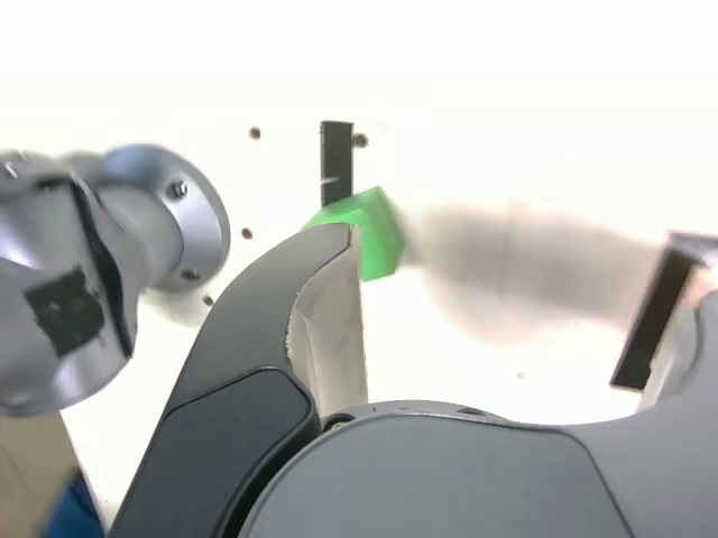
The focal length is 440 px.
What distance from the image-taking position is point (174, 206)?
27.3cm

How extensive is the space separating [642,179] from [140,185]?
281 mm

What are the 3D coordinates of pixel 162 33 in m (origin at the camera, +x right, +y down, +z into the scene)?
(-0.110, -0.134, 0.246)

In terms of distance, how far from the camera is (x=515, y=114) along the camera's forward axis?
22.0cm

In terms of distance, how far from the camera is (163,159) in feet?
0.883

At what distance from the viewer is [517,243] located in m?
0.250

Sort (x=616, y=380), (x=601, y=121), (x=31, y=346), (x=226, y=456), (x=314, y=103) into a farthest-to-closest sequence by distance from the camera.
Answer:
(x=616, y=380)
(x=314, y=103)
(x=601, y=121)
(x=31, y=346)
(x=226, y=456)

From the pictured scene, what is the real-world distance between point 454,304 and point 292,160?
13.4cm

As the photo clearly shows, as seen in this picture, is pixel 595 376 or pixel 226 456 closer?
pixel 226 456

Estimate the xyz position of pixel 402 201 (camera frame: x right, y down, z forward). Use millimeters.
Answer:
(27, -40, 255)

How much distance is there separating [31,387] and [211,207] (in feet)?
0.445

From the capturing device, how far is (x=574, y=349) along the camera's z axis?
0.886ft

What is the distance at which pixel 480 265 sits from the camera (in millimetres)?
261

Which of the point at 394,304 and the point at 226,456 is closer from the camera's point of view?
the point at 226,456

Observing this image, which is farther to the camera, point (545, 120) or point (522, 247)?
point (522, 247)

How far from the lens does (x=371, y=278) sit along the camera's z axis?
236 mm

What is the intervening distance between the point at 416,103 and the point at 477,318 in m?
0.135

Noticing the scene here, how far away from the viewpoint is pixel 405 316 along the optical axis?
0.290 meters

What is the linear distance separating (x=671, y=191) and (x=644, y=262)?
40mm

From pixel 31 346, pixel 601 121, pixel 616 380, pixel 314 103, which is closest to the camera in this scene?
pixel 31 346

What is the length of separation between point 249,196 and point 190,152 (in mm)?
46

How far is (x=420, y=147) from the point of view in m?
0.239

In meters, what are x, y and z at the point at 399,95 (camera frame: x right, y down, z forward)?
(0.023, -0.092, 0.230)
